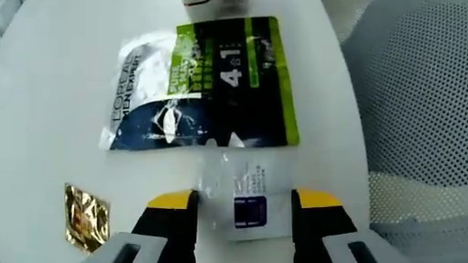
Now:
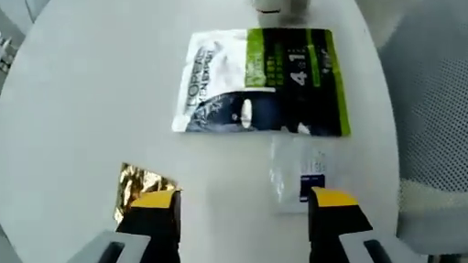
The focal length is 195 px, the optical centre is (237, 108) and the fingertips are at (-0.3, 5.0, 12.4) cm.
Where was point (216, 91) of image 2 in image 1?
[138, 101]
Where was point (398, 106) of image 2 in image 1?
[366, 100]
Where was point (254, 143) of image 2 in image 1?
[180, 160]
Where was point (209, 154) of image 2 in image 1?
[138, 174]
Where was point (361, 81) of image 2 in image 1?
[314, 74]
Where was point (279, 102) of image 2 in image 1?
[206, 109]
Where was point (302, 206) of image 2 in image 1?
[240, 233]
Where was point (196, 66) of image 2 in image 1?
[123, 75]
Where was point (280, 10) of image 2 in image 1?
[209, 0]
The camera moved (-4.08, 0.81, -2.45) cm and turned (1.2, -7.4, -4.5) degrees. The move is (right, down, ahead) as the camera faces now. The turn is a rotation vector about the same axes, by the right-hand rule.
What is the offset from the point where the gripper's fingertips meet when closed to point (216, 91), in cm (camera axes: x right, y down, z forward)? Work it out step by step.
In image 1: (138, 101)
Lens distortion: too large to triangulate
Depth by eye ≈ 17.7 cm
Right of the camera = (x − centre x) × depth ÷ focal length = (216 − 237) × 17.7 ÷ 195 = -1.9 cm
Down from the camera = (y − centre y) × depth ÷ focal length = (91 − 108) × 17.7 ÷ 195 = -1.5 cm
From the fingertips = (right, down, depth) − fingertips = (-1.9, -1.5, 17.7) − (-0.3, 5.0, 12.4) = (-1.6, -6.5, 5.3) cm
If I closed now, would that point be between the fingertips? no
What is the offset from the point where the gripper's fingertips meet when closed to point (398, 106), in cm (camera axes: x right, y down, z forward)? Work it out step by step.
In image 1: (366, 100)
Lens distortion: too large to triangulate
Depth by eye ≈ 16.5 cm
Right of the camera ≈ 18.5 cm
Down from the camera ≈ -0.1 cm
From the fingertips = (right, down, depth) − fingertips = (18.5, -0.1, 16.5) − (-0.3, 5.0, 12.4) = (18.8, -5.1, 4.1) cm
If I closed now, would that point be between the fingertips? no
